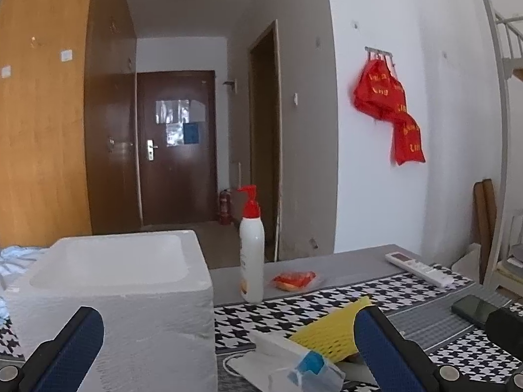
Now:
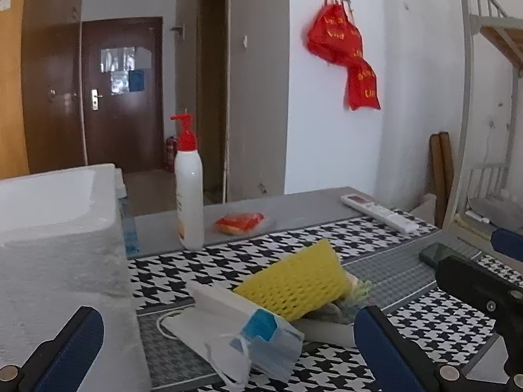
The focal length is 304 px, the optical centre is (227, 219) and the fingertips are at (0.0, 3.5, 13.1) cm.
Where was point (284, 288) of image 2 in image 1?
[330, 336]
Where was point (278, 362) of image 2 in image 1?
out of view
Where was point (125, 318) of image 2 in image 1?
[211, 355]
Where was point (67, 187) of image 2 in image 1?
[158, 250]
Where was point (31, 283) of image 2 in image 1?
[145, 325]
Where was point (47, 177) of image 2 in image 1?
[135, 238]
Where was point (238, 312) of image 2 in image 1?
[293, 353]
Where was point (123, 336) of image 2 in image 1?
[208, 368]
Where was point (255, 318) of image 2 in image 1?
[307, 358]
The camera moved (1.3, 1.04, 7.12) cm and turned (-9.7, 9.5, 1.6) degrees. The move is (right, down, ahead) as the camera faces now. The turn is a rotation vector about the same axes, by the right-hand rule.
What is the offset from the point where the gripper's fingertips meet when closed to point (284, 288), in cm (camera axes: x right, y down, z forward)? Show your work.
Match in image 1: (330, 336)
Lens distortion: too large to triangulate
Estimated depth ≈ 27.1 cm
Right of the camera ≈ 5.2 cm
Down from the camera ≈ 6.3 cm
Offset = (right, down, depth) - fingertips = (5.2, 6.3, 27.1) - (0.0, 3.5, 13.1) = (5.2, 2.8, 14.0) cm
Would closing now pinch that exact spot? no
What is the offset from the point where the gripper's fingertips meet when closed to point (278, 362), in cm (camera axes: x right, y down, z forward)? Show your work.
Match in image 1: out of view, so can't triangulate
Estimated depth ≈ 21.8 cm
Right of the camera ≈ 4.0 cm
Down from the camera ≈ 11.2 cm
Offset = (right, down, depth) - fingertips = (4.0, 11.2, 21.8) - (0.0, 3.5, 13.1) = (4.0, 7.7, 8.7) cm
Would closing now pinch that exact spot? no
